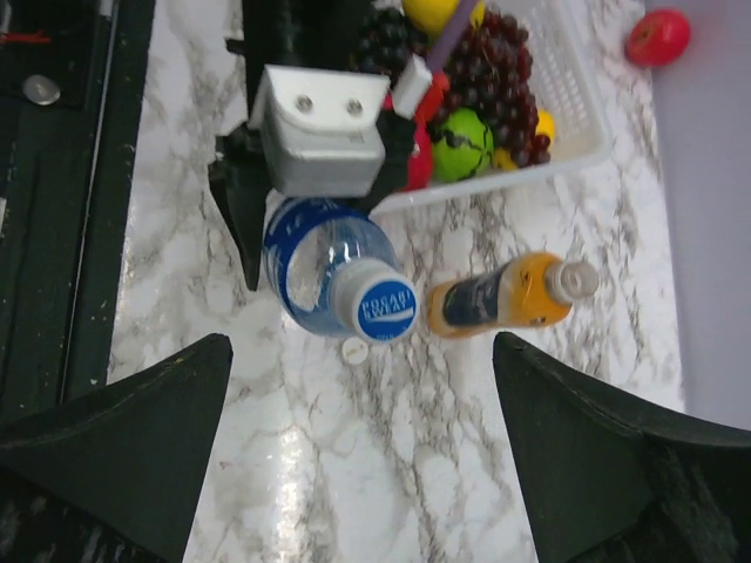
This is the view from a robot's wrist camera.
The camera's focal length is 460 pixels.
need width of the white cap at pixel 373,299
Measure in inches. roughly 1.1 in
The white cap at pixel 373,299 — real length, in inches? roughly 1.5 in
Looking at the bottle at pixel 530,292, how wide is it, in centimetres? roughly 5.2 cm
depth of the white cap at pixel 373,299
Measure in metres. roughly 0.173 m
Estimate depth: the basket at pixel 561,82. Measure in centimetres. roughly 54.9 cm
